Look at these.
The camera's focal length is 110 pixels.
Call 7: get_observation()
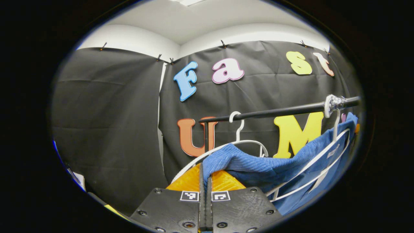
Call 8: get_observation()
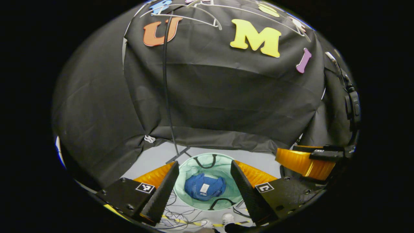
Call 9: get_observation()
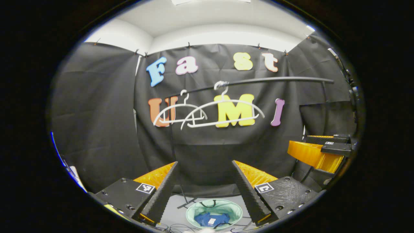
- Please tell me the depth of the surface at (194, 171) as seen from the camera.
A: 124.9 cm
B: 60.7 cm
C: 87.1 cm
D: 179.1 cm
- C
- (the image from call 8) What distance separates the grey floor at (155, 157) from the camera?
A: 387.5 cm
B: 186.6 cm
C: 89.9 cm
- C
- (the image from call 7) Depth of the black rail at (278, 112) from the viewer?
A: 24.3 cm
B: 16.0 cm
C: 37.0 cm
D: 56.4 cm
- B
